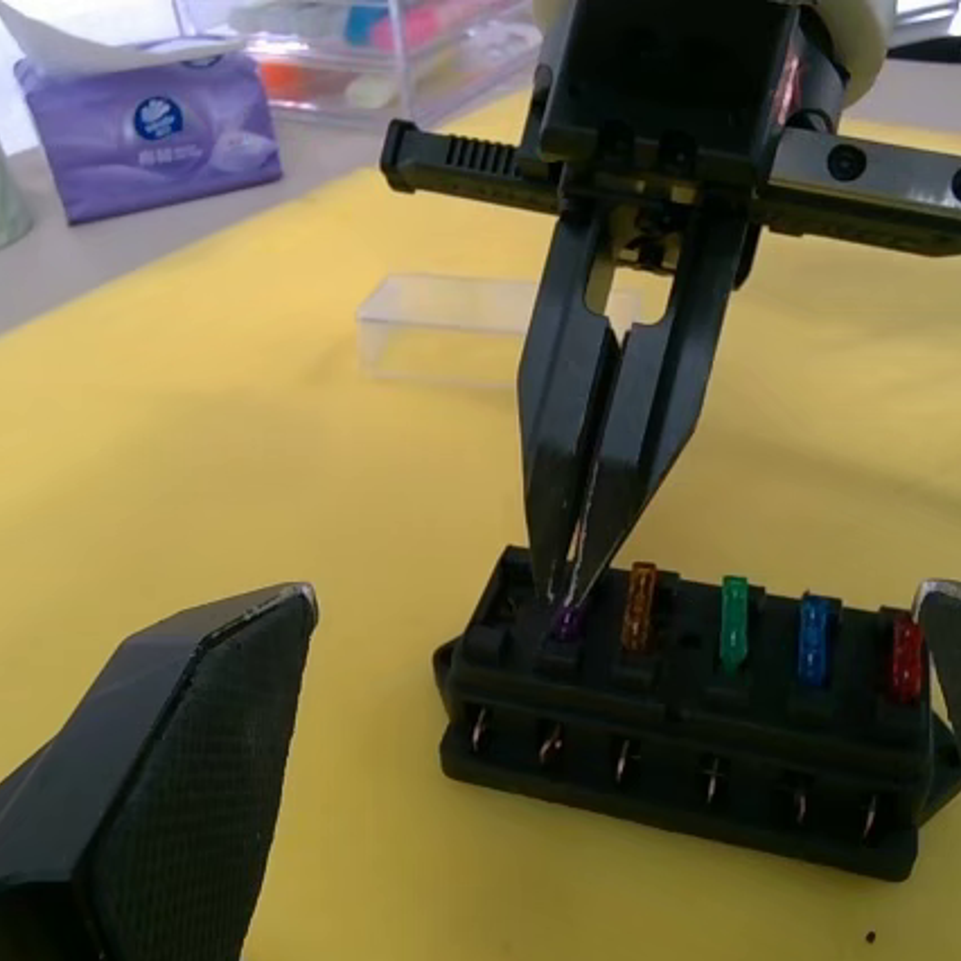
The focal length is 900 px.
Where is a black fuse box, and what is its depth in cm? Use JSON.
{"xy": [745, 756], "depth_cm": 16.8}
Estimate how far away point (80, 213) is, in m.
0.454
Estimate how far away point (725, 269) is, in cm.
15.2
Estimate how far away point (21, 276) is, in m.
0.410
